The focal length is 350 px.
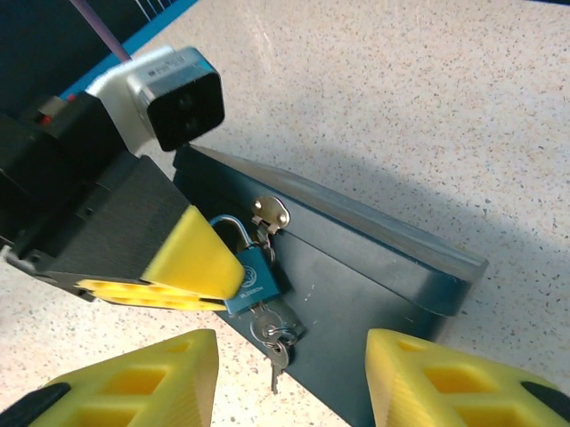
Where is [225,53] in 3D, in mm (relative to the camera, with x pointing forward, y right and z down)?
(513, -89, -242)

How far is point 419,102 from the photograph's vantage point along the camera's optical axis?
1.167ft

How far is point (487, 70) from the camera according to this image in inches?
13.82

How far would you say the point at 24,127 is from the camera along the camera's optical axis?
12.5 centimetres

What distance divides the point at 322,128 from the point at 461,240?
184 mm

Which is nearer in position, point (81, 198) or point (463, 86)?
point (81, 198)

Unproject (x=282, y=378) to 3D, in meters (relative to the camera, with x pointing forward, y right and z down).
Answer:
(0.260, -0.003, 0.121)

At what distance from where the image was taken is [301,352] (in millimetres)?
152

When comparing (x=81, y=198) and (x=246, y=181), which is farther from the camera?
(x=246, y=181)

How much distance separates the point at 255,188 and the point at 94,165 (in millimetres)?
70

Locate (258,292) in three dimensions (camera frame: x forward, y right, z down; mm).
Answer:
(150, -12, 32)

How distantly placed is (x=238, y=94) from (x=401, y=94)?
0.671 feet

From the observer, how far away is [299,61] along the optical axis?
45.0 centimetres

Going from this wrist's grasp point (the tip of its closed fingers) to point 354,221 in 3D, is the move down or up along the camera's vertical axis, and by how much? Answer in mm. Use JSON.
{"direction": "up", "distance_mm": 32}

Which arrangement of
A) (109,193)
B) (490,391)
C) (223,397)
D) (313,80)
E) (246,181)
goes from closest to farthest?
1. (490,391)
2. (109,193)
3. (246,181)
4. (223,397)
5. (313,80)

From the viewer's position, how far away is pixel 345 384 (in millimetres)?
143

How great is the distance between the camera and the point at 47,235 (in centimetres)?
14.0

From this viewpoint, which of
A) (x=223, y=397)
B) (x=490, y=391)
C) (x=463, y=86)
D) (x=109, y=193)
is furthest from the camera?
(x=463, y=86)

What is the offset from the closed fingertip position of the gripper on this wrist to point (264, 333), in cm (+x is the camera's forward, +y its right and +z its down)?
(6.0, -1.1, 1.6)

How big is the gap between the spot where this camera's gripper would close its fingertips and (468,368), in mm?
43

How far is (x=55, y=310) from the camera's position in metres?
0.36

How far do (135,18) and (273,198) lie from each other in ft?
2.21

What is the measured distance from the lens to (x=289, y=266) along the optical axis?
0.515ft

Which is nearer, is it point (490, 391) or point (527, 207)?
point (490, 391)

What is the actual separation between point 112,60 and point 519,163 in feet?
2.17

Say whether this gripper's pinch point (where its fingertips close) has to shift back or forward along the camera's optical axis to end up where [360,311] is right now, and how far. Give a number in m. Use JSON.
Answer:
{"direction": "forward", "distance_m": 0.046}

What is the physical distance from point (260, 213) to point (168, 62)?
0.286ft
